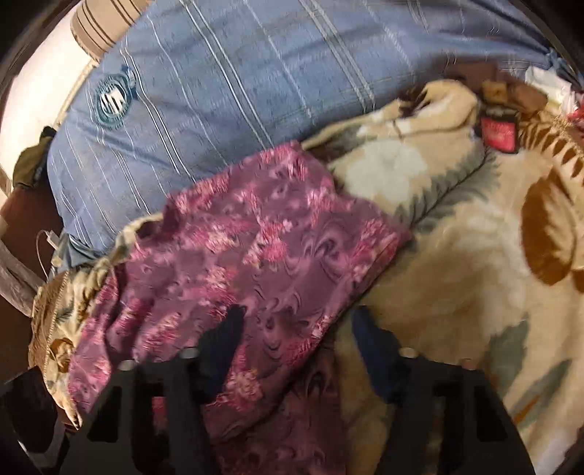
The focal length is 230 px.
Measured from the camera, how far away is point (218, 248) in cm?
18.9

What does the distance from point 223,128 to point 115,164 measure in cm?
25.7

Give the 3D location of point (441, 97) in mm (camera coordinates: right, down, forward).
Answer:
(169, -177, 173)

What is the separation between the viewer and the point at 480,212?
9.7cm

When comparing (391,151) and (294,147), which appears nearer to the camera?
(391,151)

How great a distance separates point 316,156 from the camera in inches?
9.11

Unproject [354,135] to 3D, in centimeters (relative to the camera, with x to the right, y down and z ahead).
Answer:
(6.2, -12.0, 20.9)

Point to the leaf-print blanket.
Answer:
[456, 234]

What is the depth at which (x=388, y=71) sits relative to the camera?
0.20 m

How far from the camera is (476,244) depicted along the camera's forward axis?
92 millimetres

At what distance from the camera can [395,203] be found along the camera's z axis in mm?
139

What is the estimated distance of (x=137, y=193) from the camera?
1.143ft

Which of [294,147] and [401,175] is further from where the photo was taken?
[294,147]

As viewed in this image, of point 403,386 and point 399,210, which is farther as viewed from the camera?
point 399,210

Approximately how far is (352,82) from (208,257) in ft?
0.88

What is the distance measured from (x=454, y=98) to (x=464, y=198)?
0.582ft

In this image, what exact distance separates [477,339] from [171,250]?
269 millimetres

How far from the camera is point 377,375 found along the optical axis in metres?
0.07
